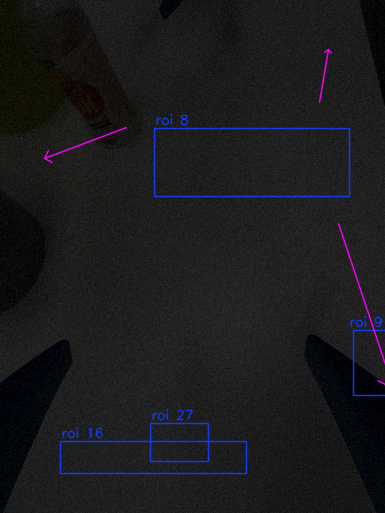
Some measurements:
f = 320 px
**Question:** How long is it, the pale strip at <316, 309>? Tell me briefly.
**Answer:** Estimated 83 millimeters.

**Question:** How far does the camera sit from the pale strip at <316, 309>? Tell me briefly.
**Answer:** Depth: 317 millimeters.

